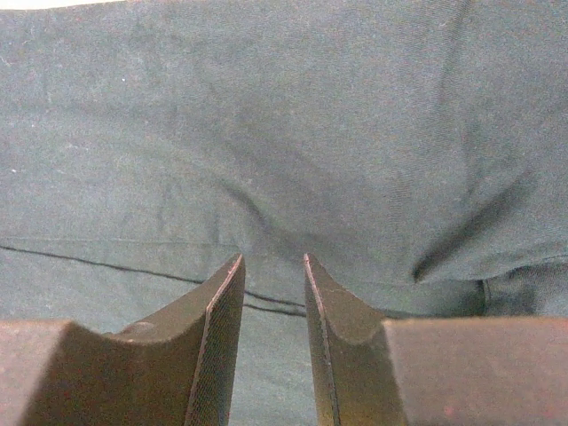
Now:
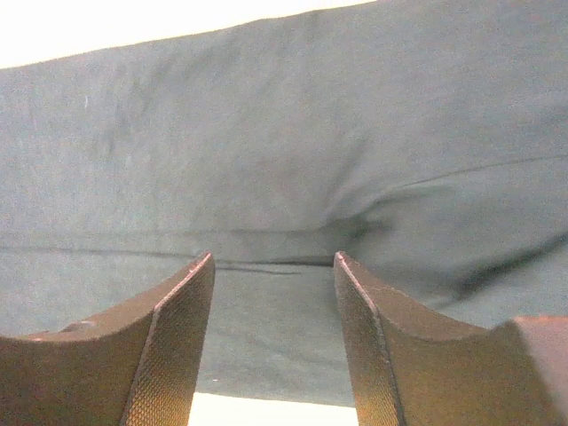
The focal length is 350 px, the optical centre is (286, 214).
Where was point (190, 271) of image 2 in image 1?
on the gripper
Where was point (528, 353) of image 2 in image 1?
on the gripper
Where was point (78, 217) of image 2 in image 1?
[93, 224]
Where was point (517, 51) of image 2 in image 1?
out of view
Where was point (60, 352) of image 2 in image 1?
on the gripper
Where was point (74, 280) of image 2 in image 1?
[85, 293]
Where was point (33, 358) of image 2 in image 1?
on the gripper
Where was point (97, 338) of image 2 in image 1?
on the gripper
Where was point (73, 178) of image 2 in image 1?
[88, 177]
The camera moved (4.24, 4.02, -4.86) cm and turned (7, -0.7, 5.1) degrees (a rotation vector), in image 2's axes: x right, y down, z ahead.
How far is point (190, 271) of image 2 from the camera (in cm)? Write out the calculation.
Match in image 1: it moves with the camera, so can't triangulate
Estimated depth ≈ 12.3 cm
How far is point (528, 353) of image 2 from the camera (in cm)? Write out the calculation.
Match in image 1: it moves with the camera, so can't triangulate
Estimated depth ≈ 3.5 cm
